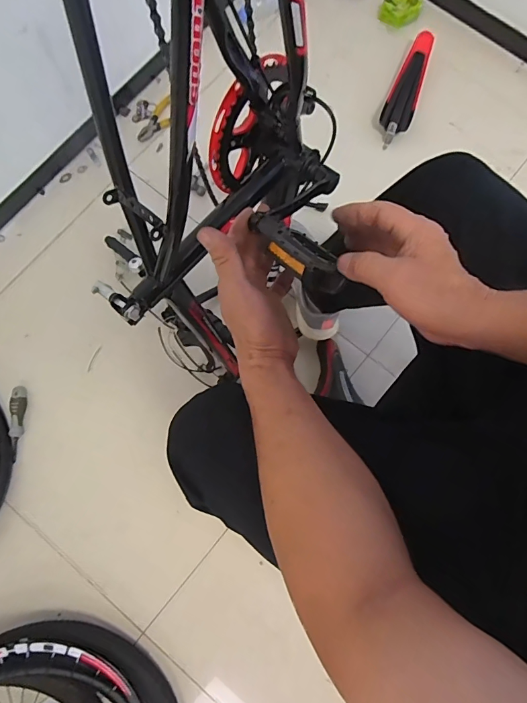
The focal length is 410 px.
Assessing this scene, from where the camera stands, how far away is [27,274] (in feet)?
3.352

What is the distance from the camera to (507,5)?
114.4 cm

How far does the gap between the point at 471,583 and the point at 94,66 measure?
52.3 cm

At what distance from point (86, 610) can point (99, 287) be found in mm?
729

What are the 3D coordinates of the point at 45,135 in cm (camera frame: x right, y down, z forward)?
(-49.1, -47.7, 95.6)

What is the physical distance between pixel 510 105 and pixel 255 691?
160.9cm

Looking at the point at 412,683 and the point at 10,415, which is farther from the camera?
the point at 10,415

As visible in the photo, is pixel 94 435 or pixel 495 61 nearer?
pixel 94 435

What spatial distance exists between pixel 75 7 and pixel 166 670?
1046 mm

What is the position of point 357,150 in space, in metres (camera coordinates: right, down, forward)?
(0.252, -0.531, 1.146)

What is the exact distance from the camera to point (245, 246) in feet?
1.403

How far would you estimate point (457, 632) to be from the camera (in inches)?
8.55

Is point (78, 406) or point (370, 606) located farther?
point (78, 406)

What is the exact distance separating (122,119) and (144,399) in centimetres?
74.0

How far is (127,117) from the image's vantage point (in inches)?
44.31

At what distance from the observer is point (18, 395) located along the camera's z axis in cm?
91.2

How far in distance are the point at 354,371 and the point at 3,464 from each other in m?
0.835

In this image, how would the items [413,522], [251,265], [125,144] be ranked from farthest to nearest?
[125,144] > [251,265] > [413,522]

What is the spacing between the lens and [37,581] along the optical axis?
0.821 metres

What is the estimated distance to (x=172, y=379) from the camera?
38.55 inches

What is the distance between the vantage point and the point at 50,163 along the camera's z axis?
1.049m

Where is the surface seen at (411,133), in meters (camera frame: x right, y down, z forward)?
(0.393, -0.569, 1.138)

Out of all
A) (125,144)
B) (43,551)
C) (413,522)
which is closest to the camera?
(413,522)
